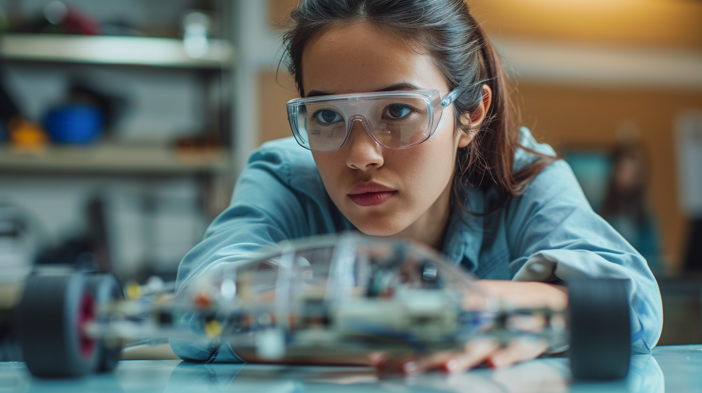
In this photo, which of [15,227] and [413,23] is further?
[15,227]

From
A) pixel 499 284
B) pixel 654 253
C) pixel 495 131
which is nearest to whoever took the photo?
pixel 499 284

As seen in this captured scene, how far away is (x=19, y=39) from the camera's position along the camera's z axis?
224cm

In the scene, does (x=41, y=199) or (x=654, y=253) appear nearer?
(x=41, y=199)

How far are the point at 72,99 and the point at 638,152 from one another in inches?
108

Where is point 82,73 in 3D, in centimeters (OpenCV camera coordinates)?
(-108, -50, 241)

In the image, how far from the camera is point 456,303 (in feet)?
1.46

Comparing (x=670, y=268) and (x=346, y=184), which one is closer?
(x=346, y=184)

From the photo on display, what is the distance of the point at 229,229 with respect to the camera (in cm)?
82

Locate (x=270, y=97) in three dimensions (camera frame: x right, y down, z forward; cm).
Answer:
(-37, -45, 274)

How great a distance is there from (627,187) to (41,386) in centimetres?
304

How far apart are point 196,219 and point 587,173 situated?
194 centimetres

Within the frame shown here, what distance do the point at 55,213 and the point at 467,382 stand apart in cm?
237

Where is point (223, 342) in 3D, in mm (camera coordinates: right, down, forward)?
(-123, 142, 581)

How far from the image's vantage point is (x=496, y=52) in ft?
3.30

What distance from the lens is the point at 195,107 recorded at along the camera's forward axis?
8.64 ft

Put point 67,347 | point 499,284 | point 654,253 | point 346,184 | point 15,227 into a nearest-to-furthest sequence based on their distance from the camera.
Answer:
1. point 67,347
2. point 499,284
3. point 346,184
4. point 15,227
5. point 654,253

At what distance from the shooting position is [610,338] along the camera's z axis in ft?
1.52

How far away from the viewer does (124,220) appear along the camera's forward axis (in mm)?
2539

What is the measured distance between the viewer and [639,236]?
9.57 feet

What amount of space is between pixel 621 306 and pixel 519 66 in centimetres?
274

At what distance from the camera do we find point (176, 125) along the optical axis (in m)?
2.63

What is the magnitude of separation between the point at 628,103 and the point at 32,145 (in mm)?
2858
